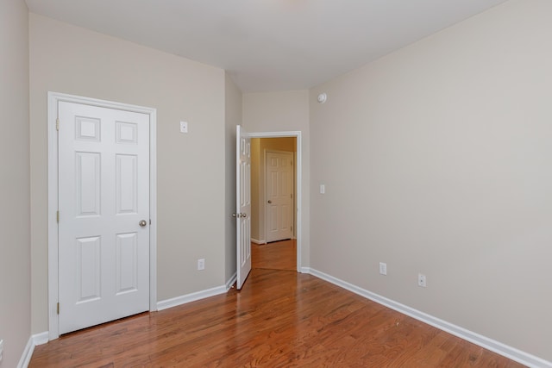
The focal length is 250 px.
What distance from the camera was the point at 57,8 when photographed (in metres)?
1.89

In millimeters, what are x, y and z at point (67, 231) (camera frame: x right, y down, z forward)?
(-1729, 394, 2111)

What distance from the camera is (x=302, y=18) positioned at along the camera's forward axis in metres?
2.03

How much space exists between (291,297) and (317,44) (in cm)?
264

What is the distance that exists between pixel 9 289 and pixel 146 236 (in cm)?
104

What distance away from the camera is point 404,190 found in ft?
8.25

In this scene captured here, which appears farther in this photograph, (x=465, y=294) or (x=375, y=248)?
(x=375, y=248)

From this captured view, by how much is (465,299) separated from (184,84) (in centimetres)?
329

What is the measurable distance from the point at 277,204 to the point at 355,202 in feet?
8.74

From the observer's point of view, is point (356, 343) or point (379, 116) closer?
point (356, 343)

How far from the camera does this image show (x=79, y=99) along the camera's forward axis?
2.12 metres

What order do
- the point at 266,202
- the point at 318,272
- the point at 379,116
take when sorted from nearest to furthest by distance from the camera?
the point at 379,116
the point at 318,272
the point at 266,202

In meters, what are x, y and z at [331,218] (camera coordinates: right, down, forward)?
(0.72, 0.45, 3.30)

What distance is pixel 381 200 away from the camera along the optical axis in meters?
2.72

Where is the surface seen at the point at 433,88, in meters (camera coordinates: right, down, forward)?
(1.41, -0.86, 2.28)

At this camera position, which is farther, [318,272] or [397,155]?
[318,272]

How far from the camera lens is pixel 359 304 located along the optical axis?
8.80 ft

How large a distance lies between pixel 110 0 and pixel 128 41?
580mm

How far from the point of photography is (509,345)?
1.85 meters

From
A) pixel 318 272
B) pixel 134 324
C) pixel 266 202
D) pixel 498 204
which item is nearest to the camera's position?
pixel 498 204

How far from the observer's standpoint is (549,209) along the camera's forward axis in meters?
1.68

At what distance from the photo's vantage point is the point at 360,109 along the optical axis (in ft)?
9.62

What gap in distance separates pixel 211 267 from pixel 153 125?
5.42 ft
